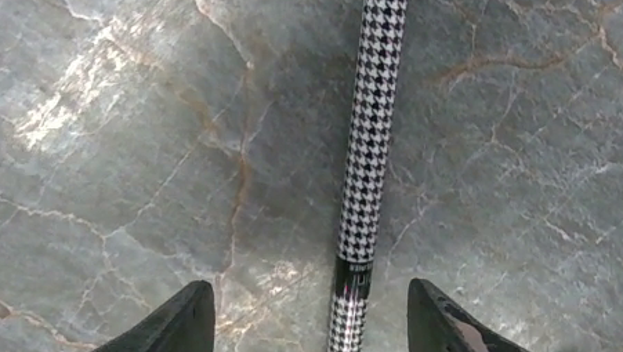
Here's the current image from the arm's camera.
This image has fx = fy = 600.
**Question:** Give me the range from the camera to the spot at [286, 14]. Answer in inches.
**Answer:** 5.4 in

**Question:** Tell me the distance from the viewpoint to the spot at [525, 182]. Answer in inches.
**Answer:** 6.0 in

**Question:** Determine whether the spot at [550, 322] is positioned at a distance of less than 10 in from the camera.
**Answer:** yes

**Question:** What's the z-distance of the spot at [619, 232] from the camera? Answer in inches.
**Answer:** 6.2 in

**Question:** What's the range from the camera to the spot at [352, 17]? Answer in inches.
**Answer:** 5.4 in

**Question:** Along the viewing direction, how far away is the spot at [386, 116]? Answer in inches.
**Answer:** 5.5 in

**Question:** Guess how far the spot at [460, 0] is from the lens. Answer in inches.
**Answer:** 5.4 in

